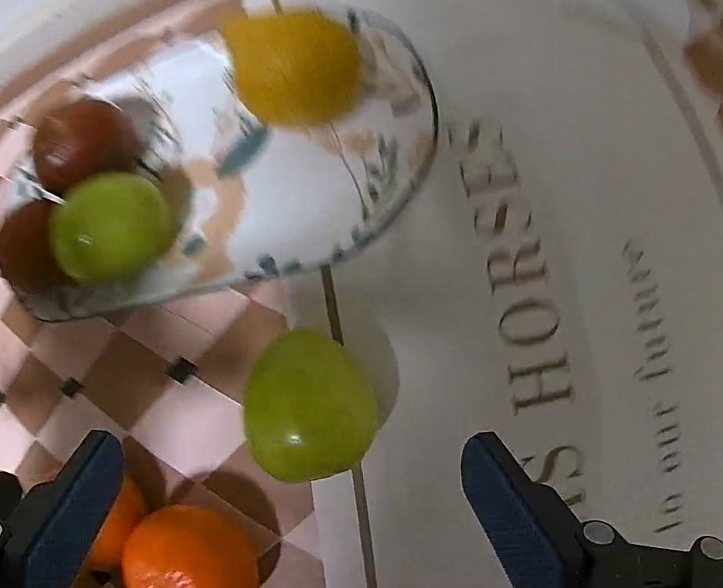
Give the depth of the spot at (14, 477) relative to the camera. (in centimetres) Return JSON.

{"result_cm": 12.3}

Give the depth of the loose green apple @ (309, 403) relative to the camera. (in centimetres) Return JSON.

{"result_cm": 15.8}

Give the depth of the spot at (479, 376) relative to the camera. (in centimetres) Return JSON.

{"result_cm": 19.7}

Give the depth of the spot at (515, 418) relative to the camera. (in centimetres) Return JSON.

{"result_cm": 19.1}

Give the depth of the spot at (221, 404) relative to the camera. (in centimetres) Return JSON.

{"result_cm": 21.5}

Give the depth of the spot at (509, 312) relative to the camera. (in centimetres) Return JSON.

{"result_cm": 20.0}

